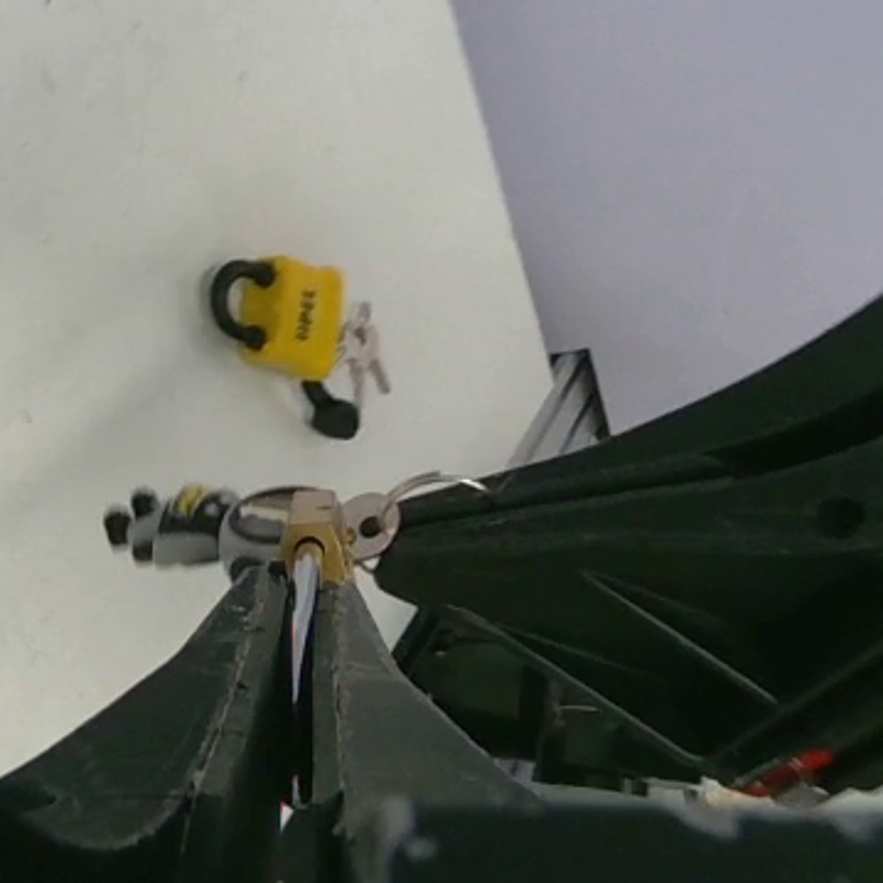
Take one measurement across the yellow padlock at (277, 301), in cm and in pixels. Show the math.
Actual size ≈ 4.5 cm
Opposite edges: (263, 364), (287, 258)
Size in pixels = √((287 − 263)² + (364 − 258)²) = 109 px
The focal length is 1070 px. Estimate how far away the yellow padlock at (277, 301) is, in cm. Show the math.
Distance from the camera = focal length × actual size ÷ size in pixels = 1070 × 4.5 ÷ 109 = 44.2 cm
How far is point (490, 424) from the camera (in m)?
0.66
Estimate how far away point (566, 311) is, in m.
0.77
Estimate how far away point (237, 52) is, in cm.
45.5
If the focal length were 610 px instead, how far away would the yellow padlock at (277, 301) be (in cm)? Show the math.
Distance from the camera = focal length × actual size ÷ size in pixels = 610 × 4.5 ÷ 109 = 25.2 cm
